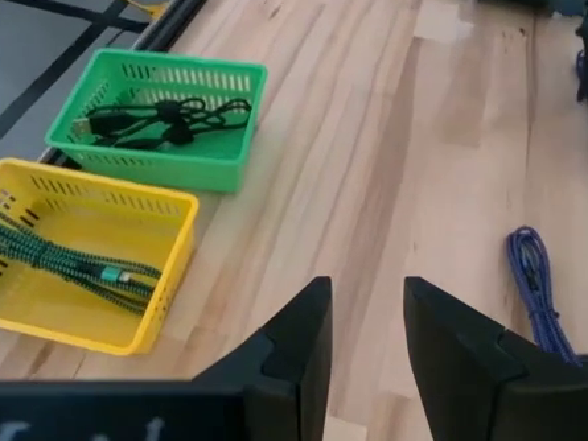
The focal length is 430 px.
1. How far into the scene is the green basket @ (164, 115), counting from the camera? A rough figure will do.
38cm
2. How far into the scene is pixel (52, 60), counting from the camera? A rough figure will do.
175cm
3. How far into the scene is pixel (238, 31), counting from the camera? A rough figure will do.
49cm
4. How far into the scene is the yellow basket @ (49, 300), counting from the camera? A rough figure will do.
32cm
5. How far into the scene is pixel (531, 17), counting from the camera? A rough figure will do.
50cm
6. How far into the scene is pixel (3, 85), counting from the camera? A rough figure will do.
168cm
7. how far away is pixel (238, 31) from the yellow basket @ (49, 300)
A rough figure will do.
34cm
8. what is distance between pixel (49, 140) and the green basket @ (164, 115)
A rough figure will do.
9cm
